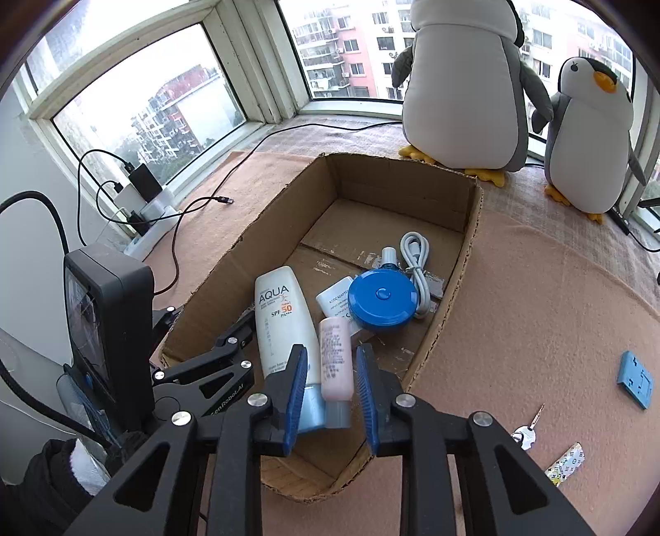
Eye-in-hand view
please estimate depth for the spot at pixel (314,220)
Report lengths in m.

0.274 m

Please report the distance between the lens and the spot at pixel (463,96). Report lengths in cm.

19.6 cm

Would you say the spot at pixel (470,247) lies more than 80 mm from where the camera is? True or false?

true

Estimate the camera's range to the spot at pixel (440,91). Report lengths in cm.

20.8 cm

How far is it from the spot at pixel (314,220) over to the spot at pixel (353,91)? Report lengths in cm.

36.3 cm

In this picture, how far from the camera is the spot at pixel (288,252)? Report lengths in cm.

26.0 cm

